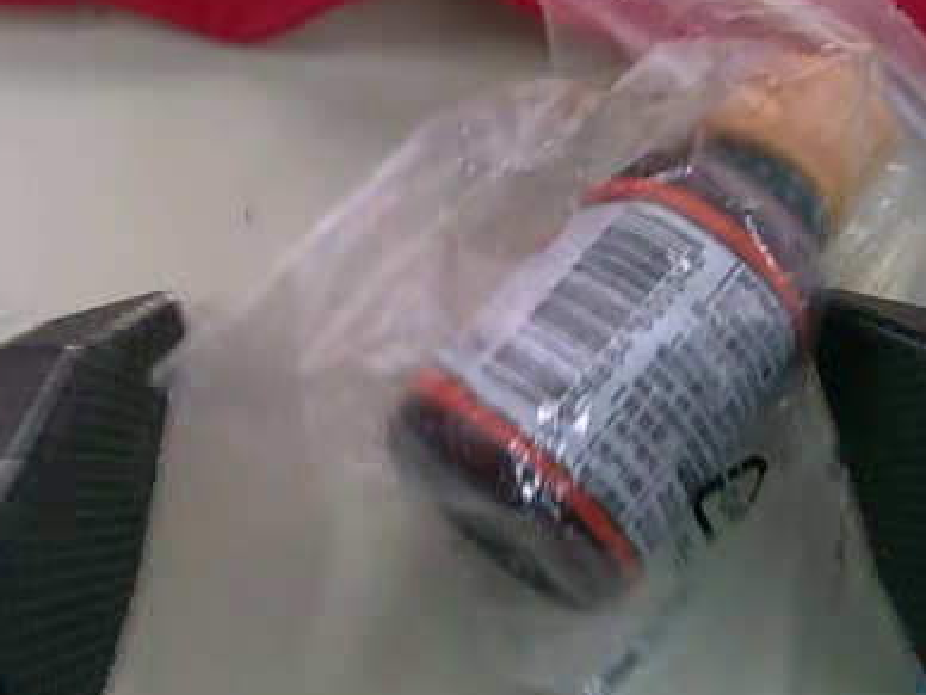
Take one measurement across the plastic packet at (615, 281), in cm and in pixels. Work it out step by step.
Real size ≈ 5.8 cm
Opposite edges: (430, 122), (832, 467)
Apparent size = √((832 - 430)² + (467 - 122)²) = 530 px
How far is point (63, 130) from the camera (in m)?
0.123
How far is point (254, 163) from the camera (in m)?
0.118
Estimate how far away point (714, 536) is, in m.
0.096
